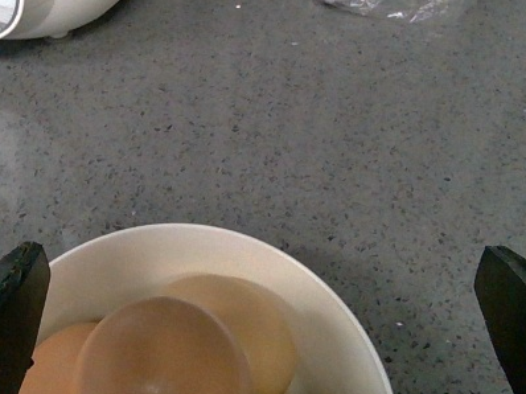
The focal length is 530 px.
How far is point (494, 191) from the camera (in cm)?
25.7
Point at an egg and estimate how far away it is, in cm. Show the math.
Location: (161, 385)
Edge pixels: (77, 374), (247, 374)
Apparent size = 247 − 77 = 170 px
Actual size ≈ 3.7 cm
Distance = focal length × actual size / apparent size = 530 × 3.7 / 170 = 11.5 cm
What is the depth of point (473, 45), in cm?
35.0
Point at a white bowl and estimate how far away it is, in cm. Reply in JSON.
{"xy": [340, 385], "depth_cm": 15.2}
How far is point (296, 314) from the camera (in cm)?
16.6
